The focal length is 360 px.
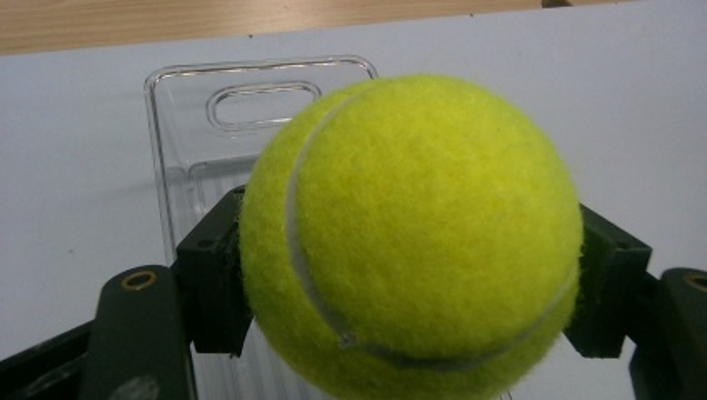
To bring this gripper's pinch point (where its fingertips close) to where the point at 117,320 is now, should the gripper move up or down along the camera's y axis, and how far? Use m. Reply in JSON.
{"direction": "down", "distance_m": 0.018}

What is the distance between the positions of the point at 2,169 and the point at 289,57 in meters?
0.186

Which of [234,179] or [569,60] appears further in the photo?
[569,60]

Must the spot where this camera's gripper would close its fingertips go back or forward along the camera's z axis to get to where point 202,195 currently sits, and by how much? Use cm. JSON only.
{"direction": "forward", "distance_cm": 10.3}

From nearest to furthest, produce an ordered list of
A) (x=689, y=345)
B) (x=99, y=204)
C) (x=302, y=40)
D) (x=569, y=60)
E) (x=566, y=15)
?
1. (x=689, y=345)
2. (x=99, y=204)
3. (x=302, y=40)
4. (x=569, y=60)
5. (x=566, y=15)

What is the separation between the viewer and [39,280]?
0.183m

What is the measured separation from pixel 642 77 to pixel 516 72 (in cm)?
14.4

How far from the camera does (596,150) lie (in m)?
0.294

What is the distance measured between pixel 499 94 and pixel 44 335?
0.335 m

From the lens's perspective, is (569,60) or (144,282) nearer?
(144,282)

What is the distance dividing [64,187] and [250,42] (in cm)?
15.7

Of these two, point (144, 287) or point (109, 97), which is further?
point (109, 97)

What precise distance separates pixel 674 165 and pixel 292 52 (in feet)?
1.088

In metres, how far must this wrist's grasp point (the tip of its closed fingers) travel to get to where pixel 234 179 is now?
0.139

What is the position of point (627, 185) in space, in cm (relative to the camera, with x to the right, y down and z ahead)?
(21.7, -1.2, 28.4)

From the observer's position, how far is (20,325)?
6.87 inches

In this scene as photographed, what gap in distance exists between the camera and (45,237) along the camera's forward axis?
0.630ft

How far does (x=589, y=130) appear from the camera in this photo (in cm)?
30.2

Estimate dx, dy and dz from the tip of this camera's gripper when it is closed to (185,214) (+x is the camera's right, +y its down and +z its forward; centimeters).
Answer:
(-10.7, 0.6, 9.6)

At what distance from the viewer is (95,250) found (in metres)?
0.194

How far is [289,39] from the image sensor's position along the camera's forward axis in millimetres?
279

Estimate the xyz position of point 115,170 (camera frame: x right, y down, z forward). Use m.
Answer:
(-0.141, -0.018, 0.213)

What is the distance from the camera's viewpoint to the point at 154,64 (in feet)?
0.812

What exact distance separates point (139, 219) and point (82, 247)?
0.030m

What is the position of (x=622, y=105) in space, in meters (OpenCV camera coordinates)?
(0.244, -0.086, 0.325)

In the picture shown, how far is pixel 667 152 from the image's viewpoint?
0.312m

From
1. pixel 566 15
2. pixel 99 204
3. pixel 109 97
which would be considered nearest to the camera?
pixel 99 204
